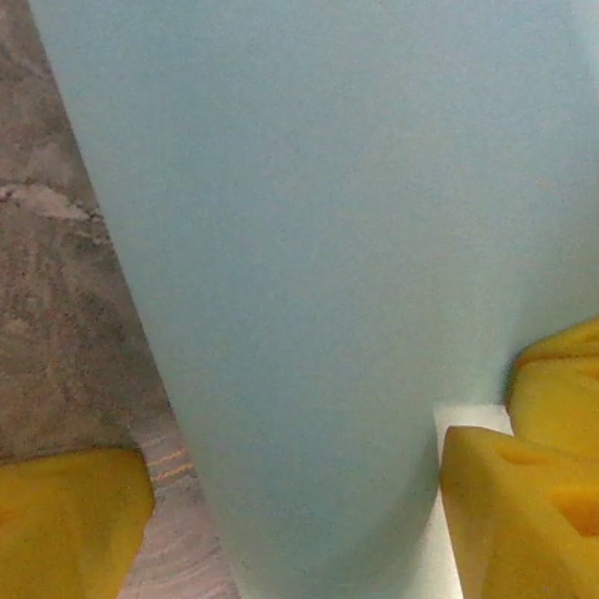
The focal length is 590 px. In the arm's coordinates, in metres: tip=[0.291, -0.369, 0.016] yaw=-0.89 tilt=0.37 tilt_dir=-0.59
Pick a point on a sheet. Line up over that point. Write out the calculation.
Sheet: pixel (352, 181)
Where the gripper would land: (276, 460)
Gap right in the picture ≈ 0.011 m
Gap up in the picture ≈ 0.044 m
Picture right, in the arm's axes = (cos(yaw), sin(yaw)) = (cos(-0.89), sin(-0.89)) = (0.629, -0.777)
Picture up, in the arm's axes = (-sin(yaw), cos(yaw)) = (0.777, 0.629)
Move = gap right · picture right + gap up · picture up = 0.011 · (0.629, -0.777) + 0.044 · (0.777, 0.629) = (0.041, 0.019) m
New position = tip + move = (0.291, -0.369) + (0.041, 0.019) = (0.332, -0.350) m
Distance to move = √(0.041² + 0.019²) = 0.045 m
Lined up before moving (within 0.02 m)? 0.045 ≥ 0.02, so no
